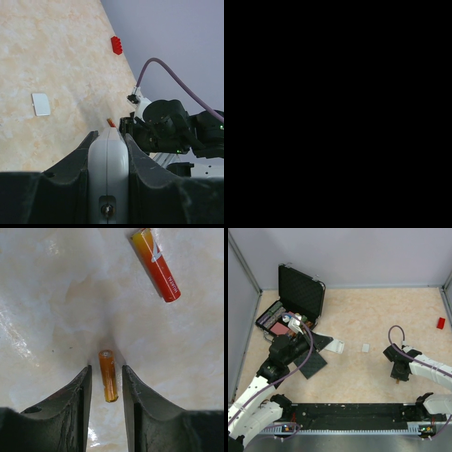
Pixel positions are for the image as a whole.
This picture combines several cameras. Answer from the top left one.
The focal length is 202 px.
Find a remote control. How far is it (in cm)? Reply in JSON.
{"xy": [41, 104], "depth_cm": 42.2}
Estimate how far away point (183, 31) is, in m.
0.732
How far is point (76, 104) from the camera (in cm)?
50.8
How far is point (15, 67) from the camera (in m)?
0.407
